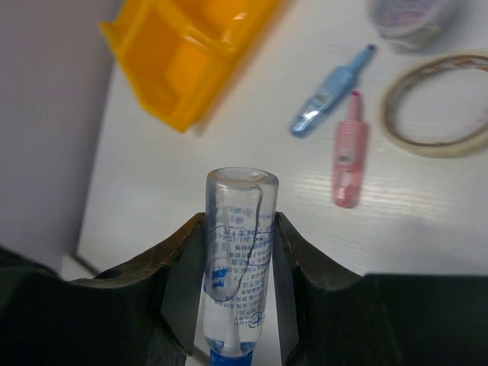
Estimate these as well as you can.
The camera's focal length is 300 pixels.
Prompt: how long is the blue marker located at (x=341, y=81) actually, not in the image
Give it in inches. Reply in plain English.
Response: That's around 4.6 inches.

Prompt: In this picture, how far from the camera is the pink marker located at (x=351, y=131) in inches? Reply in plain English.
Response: I'd say 11.2 inches.

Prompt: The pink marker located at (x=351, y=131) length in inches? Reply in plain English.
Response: close to 4.6 inches

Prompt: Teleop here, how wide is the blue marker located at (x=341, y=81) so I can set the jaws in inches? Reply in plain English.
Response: My estimate is 1.1 inches.

